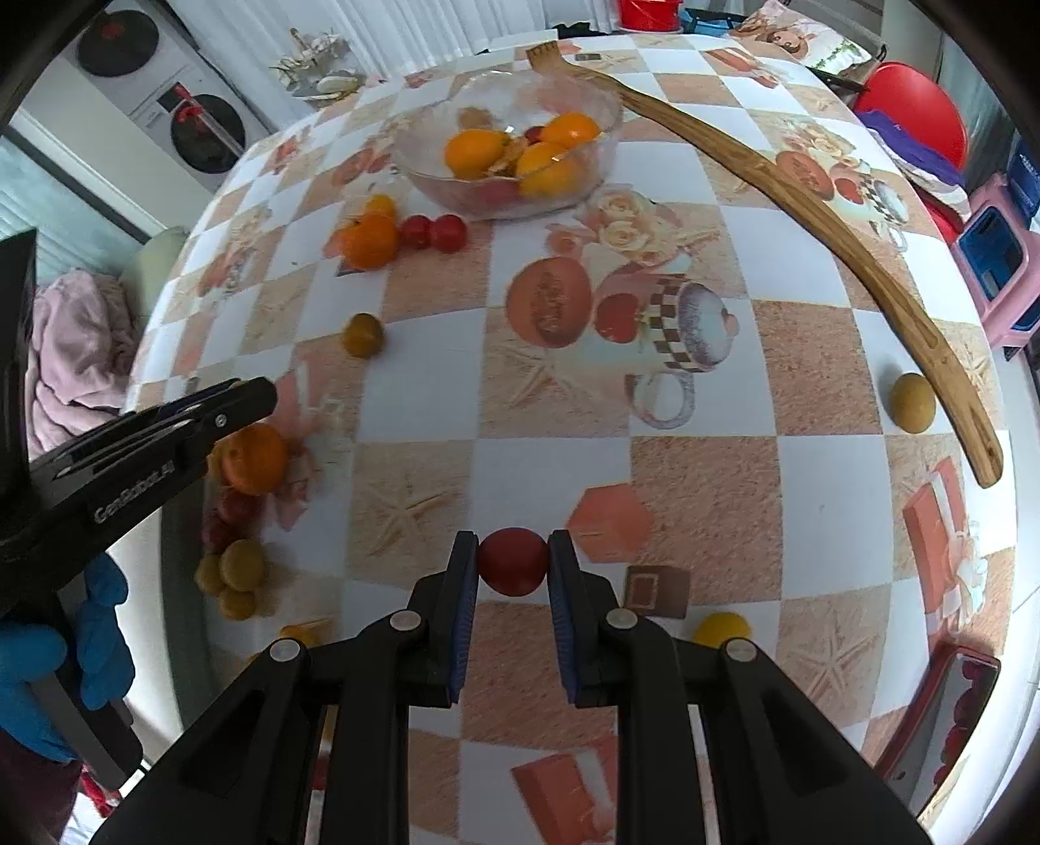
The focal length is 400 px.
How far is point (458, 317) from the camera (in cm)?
18.9
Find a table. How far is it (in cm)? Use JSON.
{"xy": [702, 455], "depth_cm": 14.4}
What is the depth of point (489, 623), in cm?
14.9
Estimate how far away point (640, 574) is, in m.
0.139
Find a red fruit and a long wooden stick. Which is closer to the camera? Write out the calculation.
Red fruit: pixel (512, 559), depth ≈ 10.6 cm
Long wooden stick: pixel (813, 215), depth ≈ 14.4 cm
Comparison: 10.6 < 14.4
Closer: red fruit
